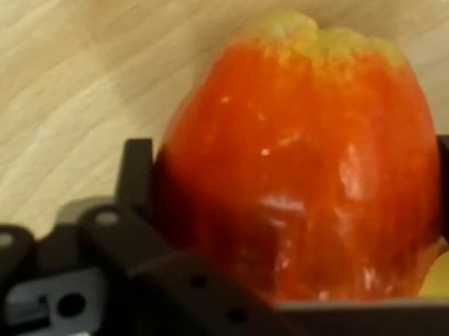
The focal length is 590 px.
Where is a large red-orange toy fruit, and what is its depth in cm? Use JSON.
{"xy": [298, 182], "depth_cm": 11.9}
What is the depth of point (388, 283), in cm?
12.6
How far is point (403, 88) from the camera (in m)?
0.13
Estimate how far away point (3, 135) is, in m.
0.18
